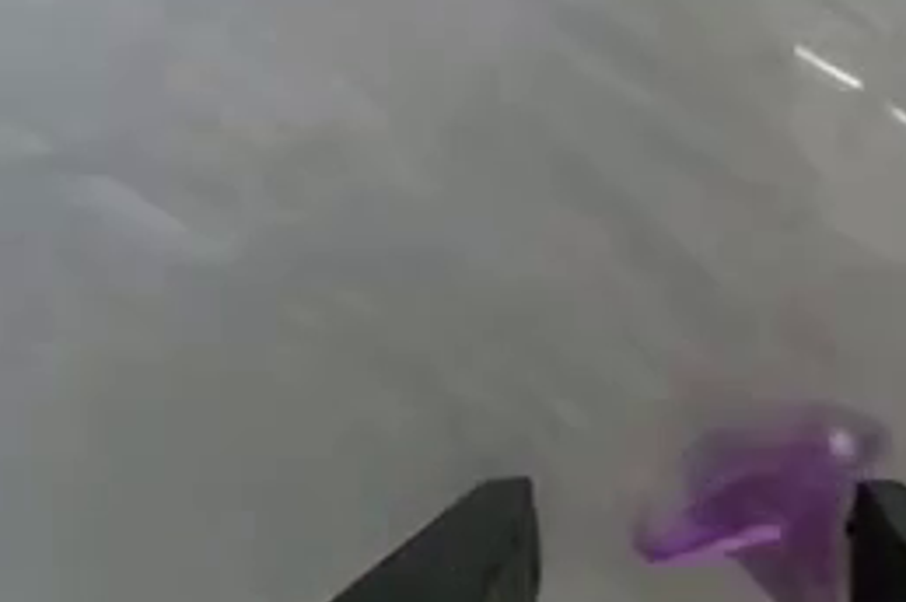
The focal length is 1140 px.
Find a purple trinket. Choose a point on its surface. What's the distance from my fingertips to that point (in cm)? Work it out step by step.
Where the fingertips would meet: at (717, 539), depth ≈ 10.9 cm
Purple trinket: at (757, 505), depth ≈ 10.7 cm
Ahead = object depth − fingertip depth = 10.7 − 10.9 = -0.2 cm
Right of the fingertips ≈ 0.4 cm
Down from the fingertips ≈ -0.3 cm
Total distance = √(ahead² + right² + down²) = √((-0.2)² + 0.4² + (-0.3)²) = 0.5 cm
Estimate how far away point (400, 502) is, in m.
0.109
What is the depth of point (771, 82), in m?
0.102
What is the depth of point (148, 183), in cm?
10.4
